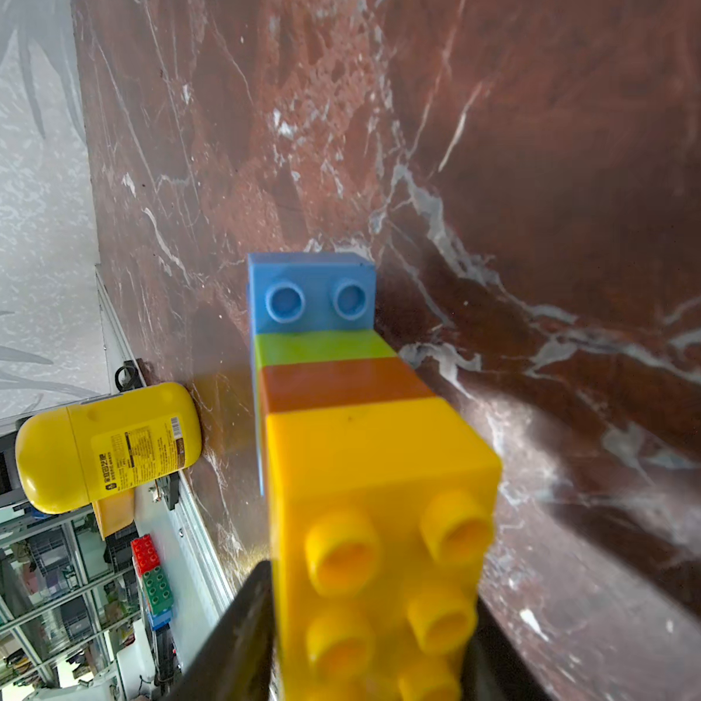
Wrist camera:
what's the side-to-side gap from the fingers to the yellow cylinder near column 110, row 445 Left by 183 millimetres
how far do the fingers have to go forward to get to the yellow cylinder near column 110, row 445 170 millimetres
